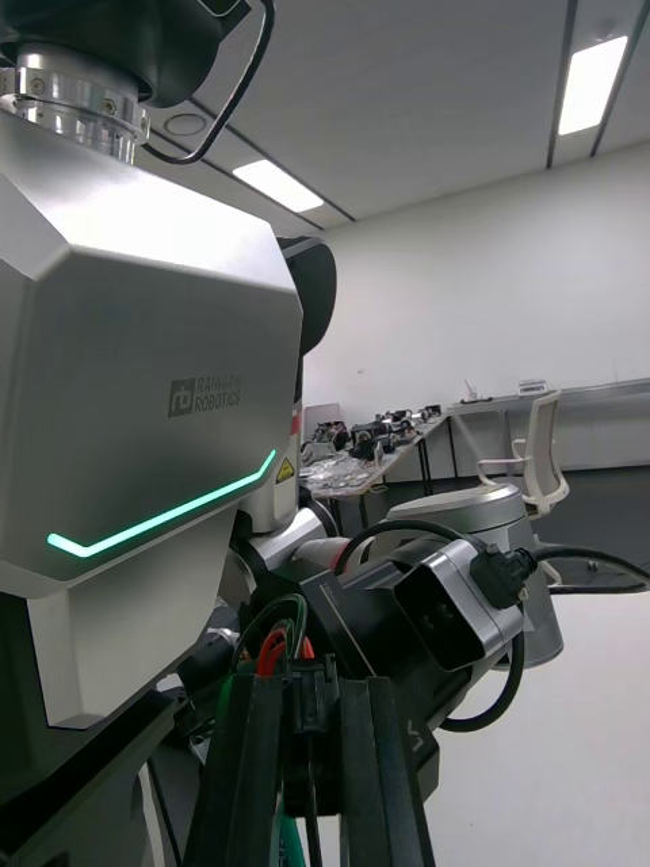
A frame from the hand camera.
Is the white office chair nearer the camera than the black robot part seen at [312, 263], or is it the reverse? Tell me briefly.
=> Going with the black robot part.
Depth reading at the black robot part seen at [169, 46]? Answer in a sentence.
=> It's about 0.239 m away.
